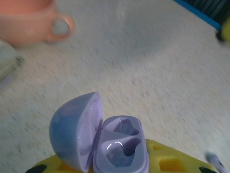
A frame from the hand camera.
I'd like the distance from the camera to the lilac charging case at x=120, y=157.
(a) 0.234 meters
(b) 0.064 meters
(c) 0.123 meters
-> (b)
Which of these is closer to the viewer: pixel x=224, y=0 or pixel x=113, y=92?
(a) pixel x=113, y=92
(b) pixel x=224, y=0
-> (a)
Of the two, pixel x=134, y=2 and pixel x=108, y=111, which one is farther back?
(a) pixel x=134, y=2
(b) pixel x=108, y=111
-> (a)
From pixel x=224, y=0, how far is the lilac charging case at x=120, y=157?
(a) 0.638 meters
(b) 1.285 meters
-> (a)
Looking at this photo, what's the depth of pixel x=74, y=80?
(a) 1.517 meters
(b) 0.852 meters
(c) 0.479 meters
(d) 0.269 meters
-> (d)
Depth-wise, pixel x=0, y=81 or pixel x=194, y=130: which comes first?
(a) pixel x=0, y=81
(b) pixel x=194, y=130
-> (a)
